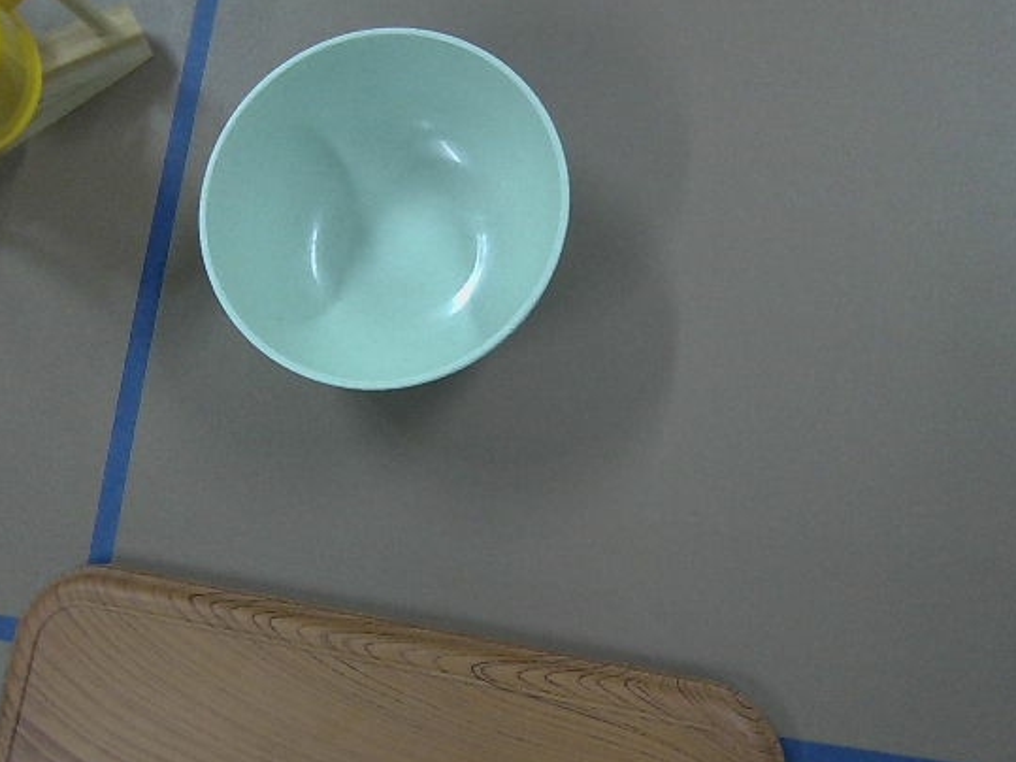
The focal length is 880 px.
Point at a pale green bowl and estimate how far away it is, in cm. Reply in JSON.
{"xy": [385, 208], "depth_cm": 36.5}
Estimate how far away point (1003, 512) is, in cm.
32.4
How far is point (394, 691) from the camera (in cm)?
32.9
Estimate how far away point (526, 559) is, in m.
0.341
